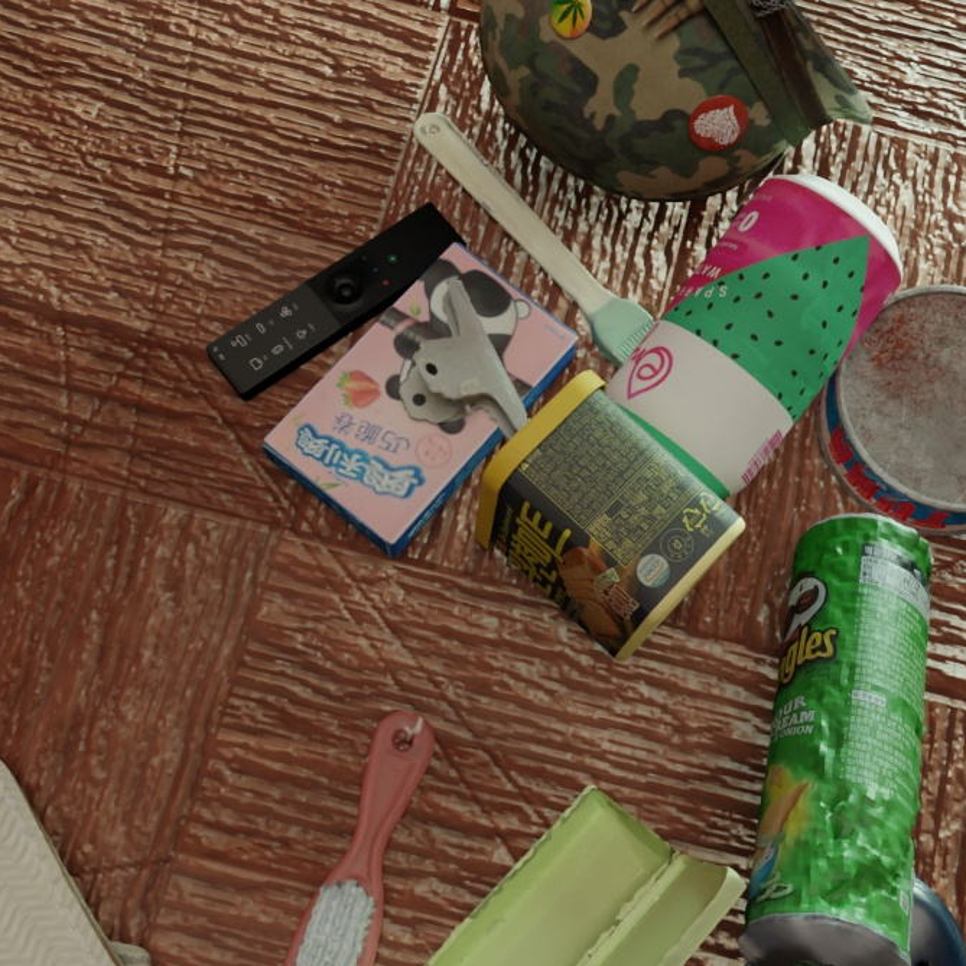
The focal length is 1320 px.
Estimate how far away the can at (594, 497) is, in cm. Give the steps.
Edges: (506, 440), (680, 602)
Physical span ≈ 11.4 cm
Span in pixels = √((680 − 506)² + (602 − 440)²) = 238 px
Distance from the camera = focal length × physical span ÷ span in pixels = 1320 × 11.4 ÷ 238 = 63.2 cm
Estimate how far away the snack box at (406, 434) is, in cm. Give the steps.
Edges: (517, 289), (326, 502)
Physical span ≈ 15.1 cm
Span in pixels = √((517 − 326)² + (502 − 289)²) = 286 px
Distance from the camera = focal length × physical span ÷ span in pixels = 1320 × 15.1 ÷ 286 = 69.7 cm
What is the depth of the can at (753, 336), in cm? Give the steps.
Edges: (857, 199), (663, 446)
Physical span ≈ 16.1 cm
Span in pixels = √((857 − 663)² + (446 − 199)²) = 314 px
Distance from the camera = focal length × physical span ÷ span in pixels = 1320 × 16.1 ÷ 314 = 67.7 cm
